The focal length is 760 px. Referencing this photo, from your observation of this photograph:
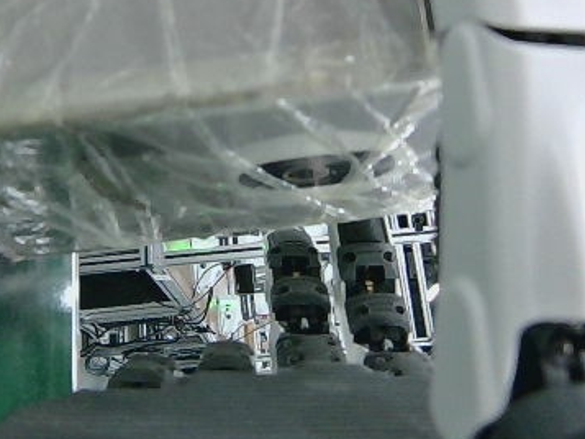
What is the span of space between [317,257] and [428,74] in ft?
0.412

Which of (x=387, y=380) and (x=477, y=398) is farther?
(x=387, y=380)

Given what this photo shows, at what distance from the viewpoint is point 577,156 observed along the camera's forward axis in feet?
0.249

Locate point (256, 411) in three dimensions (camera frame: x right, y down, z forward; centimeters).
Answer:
(-0.5, 2.4, 9.8)

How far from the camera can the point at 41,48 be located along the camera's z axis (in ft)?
0.359

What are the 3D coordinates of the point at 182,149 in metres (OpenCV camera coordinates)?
(-0.018, -0.012, 0.126)

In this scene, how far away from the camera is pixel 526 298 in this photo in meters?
0.074

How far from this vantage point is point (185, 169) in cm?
13.7

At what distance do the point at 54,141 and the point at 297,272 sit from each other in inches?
4.64

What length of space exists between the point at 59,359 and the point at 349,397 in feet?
0.611

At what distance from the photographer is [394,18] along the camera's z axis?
0.105m

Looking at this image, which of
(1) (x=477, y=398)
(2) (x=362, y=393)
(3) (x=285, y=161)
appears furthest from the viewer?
(3) (x=285, y=161)

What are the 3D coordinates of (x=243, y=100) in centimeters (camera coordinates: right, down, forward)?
(-0.7, -1.7, 10.9)

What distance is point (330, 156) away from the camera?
135mm

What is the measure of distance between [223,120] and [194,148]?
1.4 centimetres

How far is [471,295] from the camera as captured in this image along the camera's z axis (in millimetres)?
77

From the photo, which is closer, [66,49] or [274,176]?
[66,49]

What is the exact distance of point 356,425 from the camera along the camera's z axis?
0.307ft

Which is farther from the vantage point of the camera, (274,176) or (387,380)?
(274,176)

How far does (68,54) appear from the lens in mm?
110

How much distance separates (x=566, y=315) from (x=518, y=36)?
2.9 centimetres

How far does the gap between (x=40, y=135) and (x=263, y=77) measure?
0.035 metres

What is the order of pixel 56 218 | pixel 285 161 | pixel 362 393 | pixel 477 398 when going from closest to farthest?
pixel 477 398, pixel 362 393, pixel 285 161, pixel 56 218
